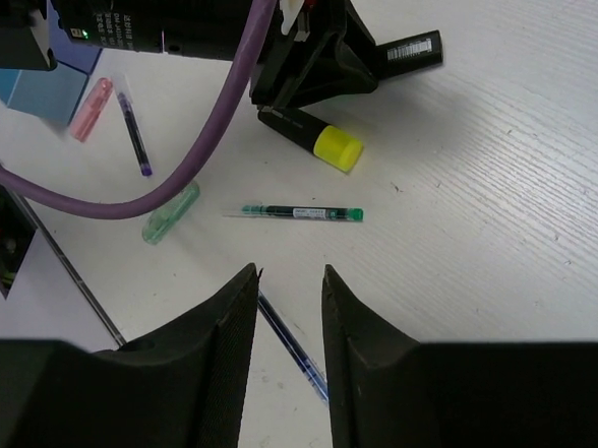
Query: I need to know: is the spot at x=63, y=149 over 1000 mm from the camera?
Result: nope
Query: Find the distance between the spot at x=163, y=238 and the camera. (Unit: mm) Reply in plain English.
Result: The distance between the lens and the spot at x=163, y=238 is 421 mm.
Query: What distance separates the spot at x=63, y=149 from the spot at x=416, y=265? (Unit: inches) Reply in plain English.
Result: The direct distance between the spot at x=63, y=149 and the spot at x=416, y=265 works out to 19.1 in.
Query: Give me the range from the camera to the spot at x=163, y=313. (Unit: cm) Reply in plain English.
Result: The spot at x=163, y=313 appears at a camera distance of 41.1 cm.
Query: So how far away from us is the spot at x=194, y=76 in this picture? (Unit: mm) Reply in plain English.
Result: The distance from the camera to the spot at x=194, y=76 is 422 mm.
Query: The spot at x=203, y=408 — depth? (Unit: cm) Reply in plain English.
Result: Relative to the camera, the spot at x=203, y=408 sits at a depth of 6.9 cm.
